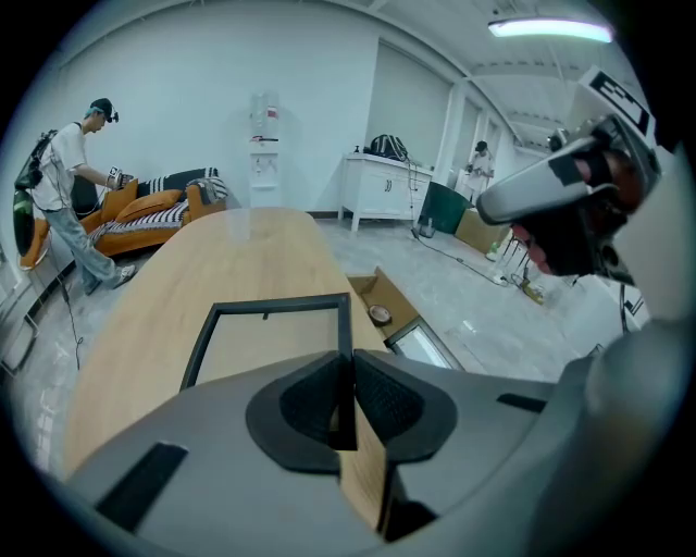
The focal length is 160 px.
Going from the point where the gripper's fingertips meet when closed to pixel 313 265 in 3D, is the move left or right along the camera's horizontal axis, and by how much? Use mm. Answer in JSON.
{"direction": "left", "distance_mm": 74}

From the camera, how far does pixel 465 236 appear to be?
6.666ft

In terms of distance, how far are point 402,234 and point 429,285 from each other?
3.119 ft

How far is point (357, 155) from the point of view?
1.397 metres

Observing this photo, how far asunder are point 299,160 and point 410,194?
127.6cm

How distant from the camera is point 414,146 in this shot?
6.500 ft

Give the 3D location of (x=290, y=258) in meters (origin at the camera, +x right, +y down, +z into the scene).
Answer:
(-0.120, -0.033, 0.349)

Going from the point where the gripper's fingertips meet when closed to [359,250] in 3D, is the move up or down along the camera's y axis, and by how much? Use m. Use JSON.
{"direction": "up", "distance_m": 0.248}

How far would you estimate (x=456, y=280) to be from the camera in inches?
47.23

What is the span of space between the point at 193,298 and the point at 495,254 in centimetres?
275.5

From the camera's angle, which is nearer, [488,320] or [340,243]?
[488,320]

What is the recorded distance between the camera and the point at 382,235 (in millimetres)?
1746

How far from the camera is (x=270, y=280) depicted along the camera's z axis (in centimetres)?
28.2

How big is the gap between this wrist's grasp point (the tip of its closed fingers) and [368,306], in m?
0.315

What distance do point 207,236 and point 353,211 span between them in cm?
146.6

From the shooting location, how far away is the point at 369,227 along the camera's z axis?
1.891m

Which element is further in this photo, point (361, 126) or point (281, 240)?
point (361, 126)

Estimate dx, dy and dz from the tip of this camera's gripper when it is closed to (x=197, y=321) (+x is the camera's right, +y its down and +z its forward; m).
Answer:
(-0.222, 0.016, 0.074)

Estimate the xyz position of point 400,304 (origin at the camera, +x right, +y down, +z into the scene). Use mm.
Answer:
(126, 70, 361)

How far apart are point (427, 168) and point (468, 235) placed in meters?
1.312

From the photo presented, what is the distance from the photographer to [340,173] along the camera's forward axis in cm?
172.8

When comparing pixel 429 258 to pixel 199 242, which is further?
pixel 429 258

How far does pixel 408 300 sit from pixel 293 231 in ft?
1.222

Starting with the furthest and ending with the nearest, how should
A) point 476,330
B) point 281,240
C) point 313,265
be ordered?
point 476,330, point 281,240, point 313,265

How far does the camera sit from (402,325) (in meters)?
0.351

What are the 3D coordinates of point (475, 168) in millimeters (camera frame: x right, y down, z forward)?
(2646, -2151, 2471)

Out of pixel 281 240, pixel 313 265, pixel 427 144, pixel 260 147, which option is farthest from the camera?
pixel 427 144
